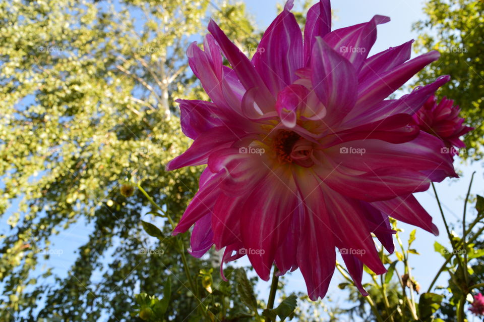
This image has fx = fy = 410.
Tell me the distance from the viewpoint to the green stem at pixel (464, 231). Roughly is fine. 33 cm.
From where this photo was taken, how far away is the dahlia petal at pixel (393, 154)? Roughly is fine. 26 cm.
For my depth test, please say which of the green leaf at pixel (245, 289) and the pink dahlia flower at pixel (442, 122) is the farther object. The pink dahlia flower.
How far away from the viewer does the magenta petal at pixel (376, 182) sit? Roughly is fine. 25 cm.
